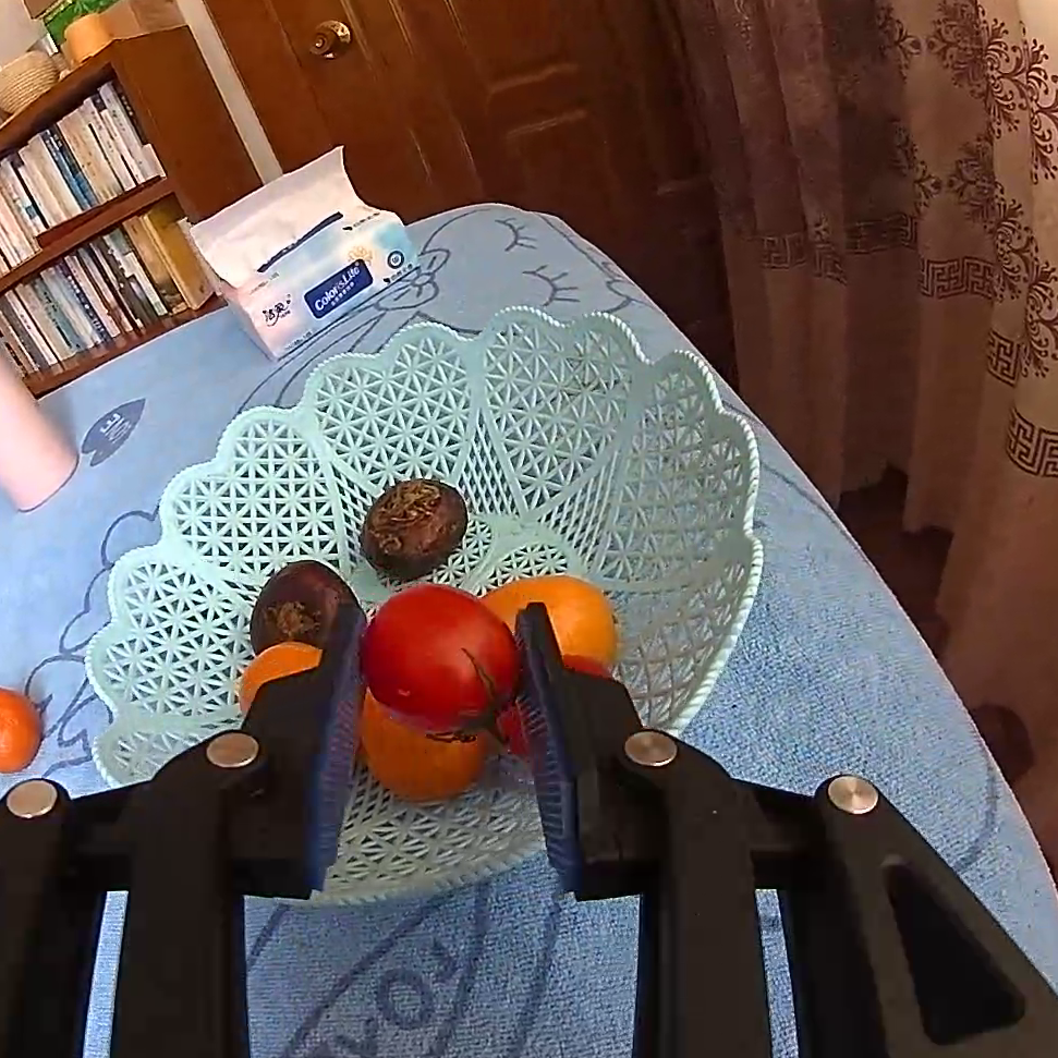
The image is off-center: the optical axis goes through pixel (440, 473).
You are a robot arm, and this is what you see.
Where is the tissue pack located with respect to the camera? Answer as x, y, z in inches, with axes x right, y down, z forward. (-3.7, -5.5, 17.4)
